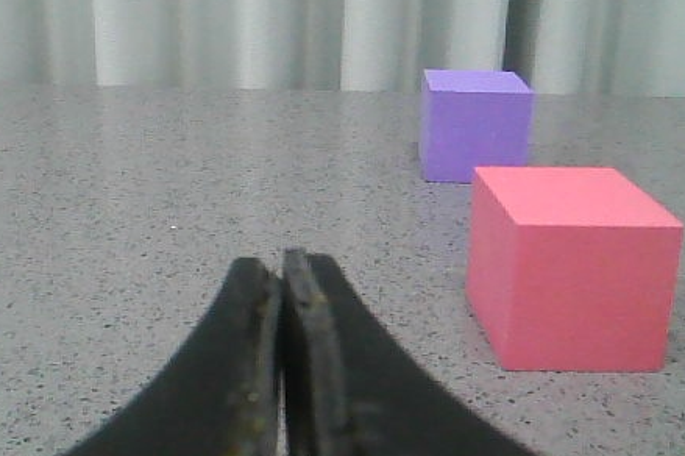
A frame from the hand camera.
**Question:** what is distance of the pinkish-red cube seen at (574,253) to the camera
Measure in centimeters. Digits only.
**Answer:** 27.8

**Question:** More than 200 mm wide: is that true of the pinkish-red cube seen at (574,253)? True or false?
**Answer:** False.

